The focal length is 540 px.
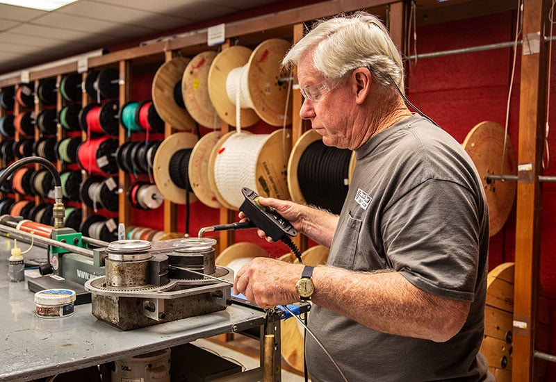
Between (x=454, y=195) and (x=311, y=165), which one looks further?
(x=311, y=165)

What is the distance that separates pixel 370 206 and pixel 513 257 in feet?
7.79

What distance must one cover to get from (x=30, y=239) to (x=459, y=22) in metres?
2.97

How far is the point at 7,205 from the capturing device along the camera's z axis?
25.4 feet

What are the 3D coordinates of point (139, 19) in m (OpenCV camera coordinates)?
(-1.40, -1.74, 5.51)

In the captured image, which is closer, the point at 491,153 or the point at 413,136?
the point at 413,136

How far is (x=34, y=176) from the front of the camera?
23.1ft

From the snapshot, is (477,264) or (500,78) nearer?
(477,264)

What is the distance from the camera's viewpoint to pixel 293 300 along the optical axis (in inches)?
57.0

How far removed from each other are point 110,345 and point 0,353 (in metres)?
0.29

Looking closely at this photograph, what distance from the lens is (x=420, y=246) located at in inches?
51.8

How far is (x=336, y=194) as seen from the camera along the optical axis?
135 inches

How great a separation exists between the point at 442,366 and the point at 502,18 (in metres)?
2.70

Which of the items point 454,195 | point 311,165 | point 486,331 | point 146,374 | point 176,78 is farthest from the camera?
point 176,78

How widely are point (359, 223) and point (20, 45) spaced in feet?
22.0

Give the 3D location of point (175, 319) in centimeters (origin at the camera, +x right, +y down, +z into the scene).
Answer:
(-33, 41, 174)

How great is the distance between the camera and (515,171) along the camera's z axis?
3.25 m

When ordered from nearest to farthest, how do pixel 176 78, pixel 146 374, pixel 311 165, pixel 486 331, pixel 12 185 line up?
pixel 146 374
pixel 486 331
pixel 311 165
pixel 176 78
pixel 12 185

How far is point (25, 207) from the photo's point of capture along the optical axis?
23.7 feet

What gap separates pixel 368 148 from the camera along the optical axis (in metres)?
1.67

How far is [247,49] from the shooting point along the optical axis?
4.40m

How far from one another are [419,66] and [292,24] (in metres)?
0.95

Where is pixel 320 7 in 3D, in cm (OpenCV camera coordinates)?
(28, -120, 358)
